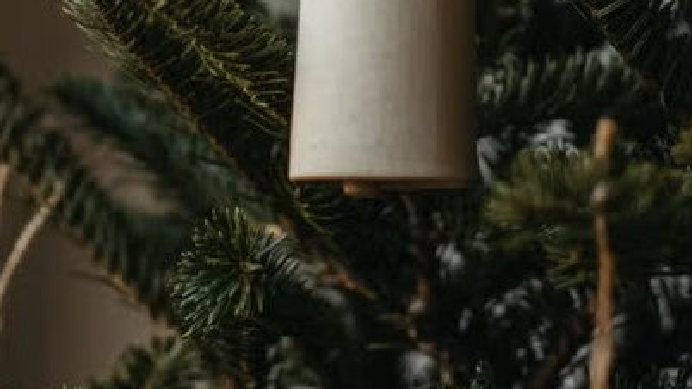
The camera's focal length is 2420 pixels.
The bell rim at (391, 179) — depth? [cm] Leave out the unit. 63.1
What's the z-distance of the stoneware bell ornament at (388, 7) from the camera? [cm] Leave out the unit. 63.0
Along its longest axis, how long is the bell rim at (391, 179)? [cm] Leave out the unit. 4.9
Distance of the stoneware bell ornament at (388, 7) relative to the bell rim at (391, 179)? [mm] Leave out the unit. 45
